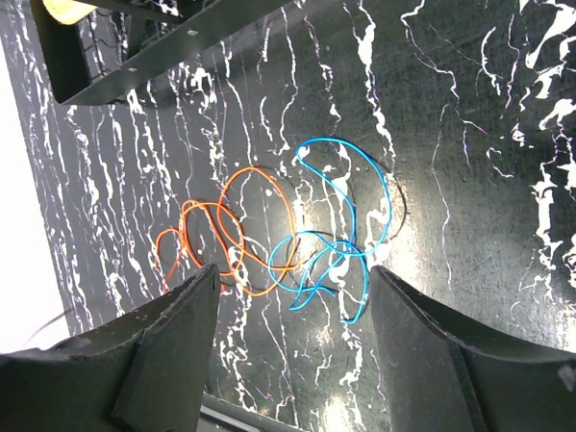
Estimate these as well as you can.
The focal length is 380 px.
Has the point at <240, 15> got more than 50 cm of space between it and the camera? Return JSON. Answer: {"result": false}
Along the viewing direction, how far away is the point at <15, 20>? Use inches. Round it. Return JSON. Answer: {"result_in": 26}
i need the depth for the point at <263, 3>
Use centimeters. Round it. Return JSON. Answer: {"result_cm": 29}
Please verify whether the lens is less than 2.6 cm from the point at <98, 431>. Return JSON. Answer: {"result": false}
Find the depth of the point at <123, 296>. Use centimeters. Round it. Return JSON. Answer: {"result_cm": 59}
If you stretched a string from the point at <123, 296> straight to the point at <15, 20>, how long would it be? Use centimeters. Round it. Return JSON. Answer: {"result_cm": 50}
